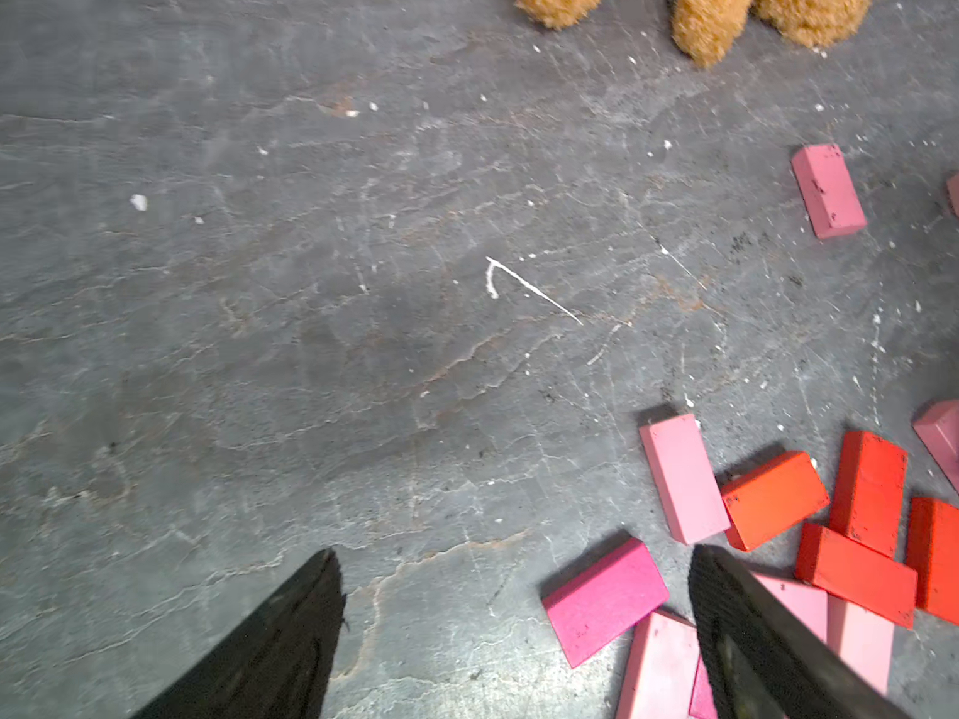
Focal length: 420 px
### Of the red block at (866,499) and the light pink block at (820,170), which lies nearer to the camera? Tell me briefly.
The red block.

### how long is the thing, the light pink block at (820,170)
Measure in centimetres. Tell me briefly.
I make the light pink block at (820,170) about 6.3 cm.

